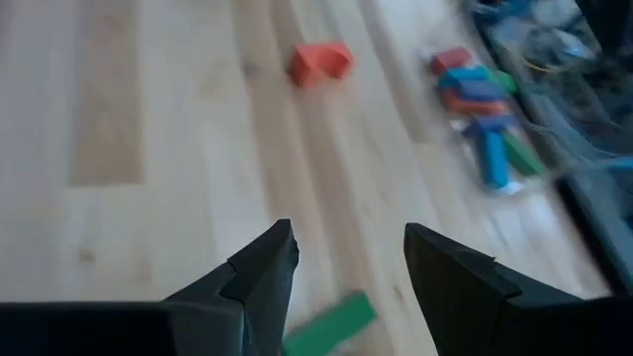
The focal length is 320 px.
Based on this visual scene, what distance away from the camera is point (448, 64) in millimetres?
419

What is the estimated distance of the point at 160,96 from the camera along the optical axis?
0.880 feet

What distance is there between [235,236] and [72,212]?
0.349ft

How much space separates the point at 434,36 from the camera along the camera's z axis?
48.3 centimetres

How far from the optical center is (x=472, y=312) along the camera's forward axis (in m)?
0.067

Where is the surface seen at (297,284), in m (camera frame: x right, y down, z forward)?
(-0.020, 0.080, 0.246)

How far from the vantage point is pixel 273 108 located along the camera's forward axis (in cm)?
30.8

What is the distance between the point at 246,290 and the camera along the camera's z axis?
0.062m

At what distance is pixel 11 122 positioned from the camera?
217 mm

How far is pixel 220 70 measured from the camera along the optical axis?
0.303 metres

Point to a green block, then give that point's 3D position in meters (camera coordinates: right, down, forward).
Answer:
(331,321), at (0.006, 0.102, 0.230)

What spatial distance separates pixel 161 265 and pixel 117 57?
0.180m

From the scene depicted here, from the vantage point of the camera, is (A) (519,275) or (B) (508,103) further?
(B) (508,103)

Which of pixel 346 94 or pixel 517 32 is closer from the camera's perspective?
pixel 346 94

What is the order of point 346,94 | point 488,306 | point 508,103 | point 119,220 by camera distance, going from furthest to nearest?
point 508,103 → point 346,94 → point 119,220 → point 488,306

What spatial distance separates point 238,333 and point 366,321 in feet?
0.679

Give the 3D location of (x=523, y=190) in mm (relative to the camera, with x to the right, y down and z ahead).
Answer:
(253, 14, 405)

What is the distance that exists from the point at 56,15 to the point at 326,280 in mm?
310
